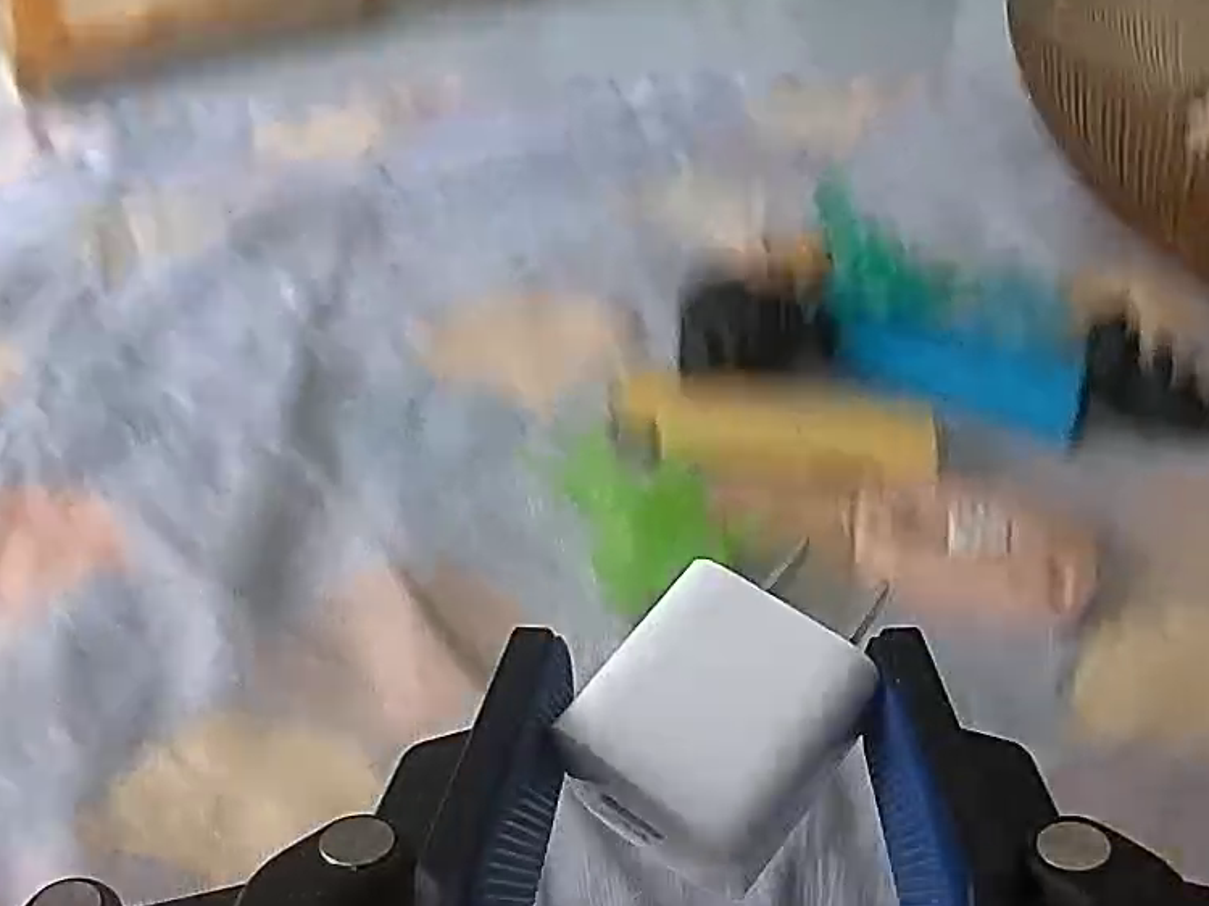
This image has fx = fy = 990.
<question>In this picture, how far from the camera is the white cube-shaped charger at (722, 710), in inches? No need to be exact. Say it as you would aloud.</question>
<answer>Four inches</answer>
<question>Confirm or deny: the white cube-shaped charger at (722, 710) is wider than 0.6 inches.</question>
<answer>Yes</answer>
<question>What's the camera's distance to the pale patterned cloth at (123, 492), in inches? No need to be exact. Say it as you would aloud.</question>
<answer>Eight inches</answer>
